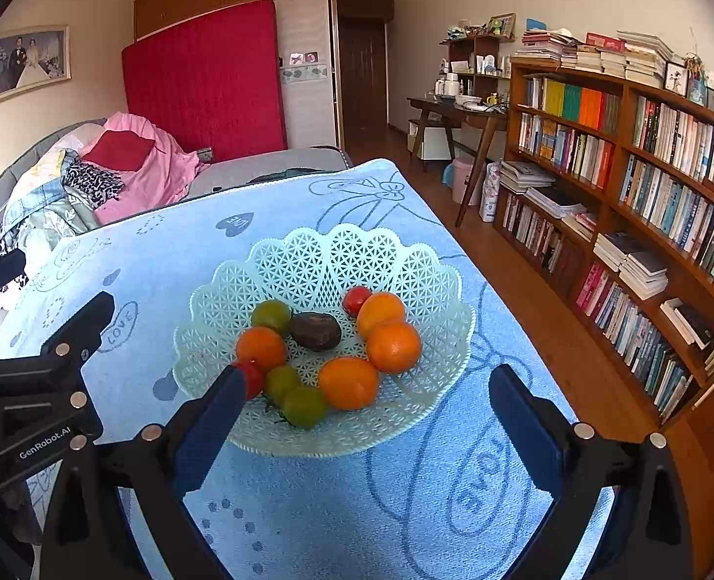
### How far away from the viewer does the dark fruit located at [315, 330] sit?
The camera is separated from the dark fruit located at [315, 330] by 0.228 m.

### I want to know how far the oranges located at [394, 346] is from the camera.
The oranges located at [394, 346] appears at a camera distance of 0.198 m.

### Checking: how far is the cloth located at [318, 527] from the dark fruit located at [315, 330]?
The estimated distance from the dark fruit located at [315, 330] to the cloth located at [318, 527] is 0.143 m.

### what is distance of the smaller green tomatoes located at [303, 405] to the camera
The distance from the camera to the smaller green tomatoes located at [303, 405] is 0.176 m.

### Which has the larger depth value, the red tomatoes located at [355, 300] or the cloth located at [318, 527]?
Depth comparison of the red tomatoes located at [355, 300] and the cloth located at [318, 527]: the farther is the red tomatoes.

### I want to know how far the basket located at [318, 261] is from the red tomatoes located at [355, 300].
A string stretched from the basket located at [318, 261] to the red tomatoes located at [355, 300] would measure 0.061 m.

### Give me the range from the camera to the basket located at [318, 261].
The camera sees the basket located at [318, 261] at a depth of 0.293 m.

